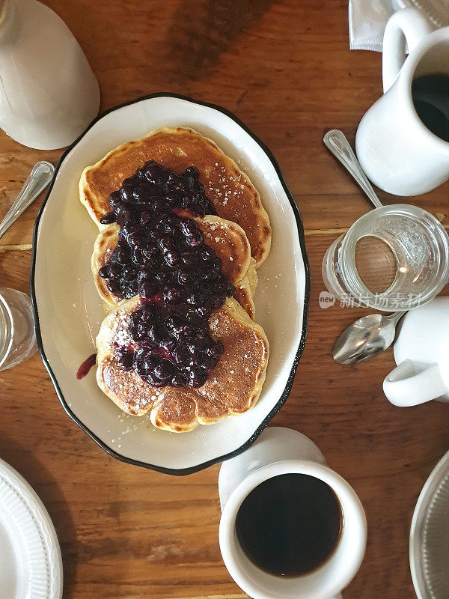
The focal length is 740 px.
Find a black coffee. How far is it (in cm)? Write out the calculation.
Location: (289, 524)
Edges: (245, 552), (335, 496)
Span in pixels = sqrt((335 - 245)^2 + (552 - 496)^2) = 106 px
Real span ≈ 7.6 cm
Distance from the camera = focal length * real span / span in pixels = 740 * 7.6 / 106 = 53.1 cm
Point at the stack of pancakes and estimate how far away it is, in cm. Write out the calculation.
Location: (239, 269)
Edges: (176, 127), (196, 424)
Span in pixels = sqrt((196 - 176)^2 + (424 - 127)^2) = 298 px
Real span ≈ 21.7 cm
Distance from the camera = focal length * real span / span in pixels = 740 * 21.7 / 298 = 53.9 cm
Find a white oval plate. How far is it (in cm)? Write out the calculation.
Location: (84, 310)
Edges: (159, 94), (165, 472)
Span in pixels = sqrt((165 - 159)^2 + (472 - 94)^2) = 378 px
Real span ≈ 28.0 cm
Distance from the camera = focal length * real span / span in pixels = 740 * 28.0 / 378 = 54.8 cm
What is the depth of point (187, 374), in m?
0.53
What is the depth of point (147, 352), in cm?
52.2
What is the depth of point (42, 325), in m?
0.54
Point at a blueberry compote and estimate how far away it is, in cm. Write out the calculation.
Location: (166, 275)
Edges: (150, 160), (177, 385)
Span in pixels = sqrt((177 - 150)^2 + (385 - 160)^2) = 227 px
Real span ≈ 15.8 cm
Distance from the camera = focal length * real span / span in pixels = 740 * 15.8 / 227 = 51.5 cm
